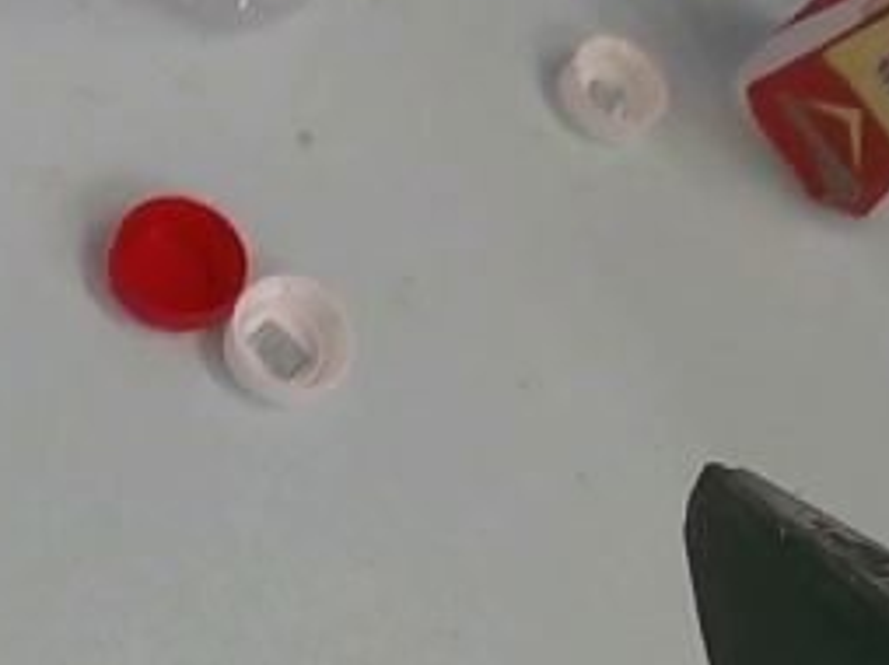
If the camera turned toward the red cap at x=176, y=253 and badly overshot, from which edge of the view would the red cap at x=176, y=253 leave, left or right?
A. right
B. left
Answer: A.
Suppose the image is cut in two down the middle and only the left piece is saved. Is the white cap at x=285, y=330 in the saved piece?
A. no
B. yes
Answer: B.
